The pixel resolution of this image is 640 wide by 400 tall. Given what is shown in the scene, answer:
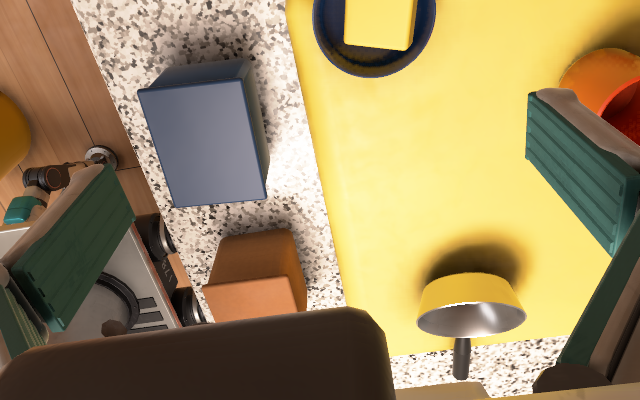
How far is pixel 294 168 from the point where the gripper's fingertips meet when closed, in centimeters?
36.7

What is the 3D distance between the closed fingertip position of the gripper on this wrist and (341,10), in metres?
0.284

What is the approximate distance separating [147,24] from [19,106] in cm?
118.7

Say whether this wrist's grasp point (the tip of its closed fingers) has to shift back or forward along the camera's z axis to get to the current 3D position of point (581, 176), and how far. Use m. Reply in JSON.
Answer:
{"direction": "back", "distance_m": 0.043}

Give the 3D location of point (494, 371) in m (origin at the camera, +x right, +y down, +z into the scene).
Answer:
(0.257, 0.253, 0.714)

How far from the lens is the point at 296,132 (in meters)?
0.515

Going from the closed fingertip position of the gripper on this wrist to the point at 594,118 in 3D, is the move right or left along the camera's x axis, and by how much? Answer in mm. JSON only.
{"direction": "right", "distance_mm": 78}

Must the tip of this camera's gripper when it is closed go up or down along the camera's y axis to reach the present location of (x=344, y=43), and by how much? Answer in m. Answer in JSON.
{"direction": "up", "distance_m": 0.123}

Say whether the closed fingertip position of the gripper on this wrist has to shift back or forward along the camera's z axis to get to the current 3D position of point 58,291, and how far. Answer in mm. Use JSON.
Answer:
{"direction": "back", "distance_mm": 37}

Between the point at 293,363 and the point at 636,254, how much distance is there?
0.269 ft

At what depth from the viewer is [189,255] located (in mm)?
602

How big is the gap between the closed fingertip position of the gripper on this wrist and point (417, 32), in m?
0.285

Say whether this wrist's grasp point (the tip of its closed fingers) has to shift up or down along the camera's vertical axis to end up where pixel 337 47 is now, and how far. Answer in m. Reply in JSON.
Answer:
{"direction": "up", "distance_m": 0.118}

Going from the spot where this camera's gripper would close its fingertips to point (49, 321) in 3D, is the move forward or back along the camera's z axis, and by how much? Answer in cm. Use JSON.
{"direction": "back", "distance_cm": 3.8}

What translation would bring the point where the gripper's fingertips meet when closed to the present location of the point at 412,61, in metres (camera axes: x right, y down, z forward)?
(0.079, -0.103, 0.238)

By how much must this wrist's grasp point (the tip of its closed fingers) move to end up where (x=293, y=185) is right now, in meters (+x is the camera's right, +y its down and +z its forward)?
(-0.029, -0.002, 0.377)

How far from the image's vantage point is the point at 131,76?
1.586 feet

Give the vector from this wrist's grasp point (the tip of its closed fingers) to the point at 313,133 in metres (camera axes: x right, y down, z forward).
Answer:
(-0.006, -0.054, 0.326)

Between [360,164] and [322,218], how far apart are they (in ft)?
0.329

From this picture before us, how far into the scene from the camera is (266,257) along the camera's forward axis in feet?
1.744
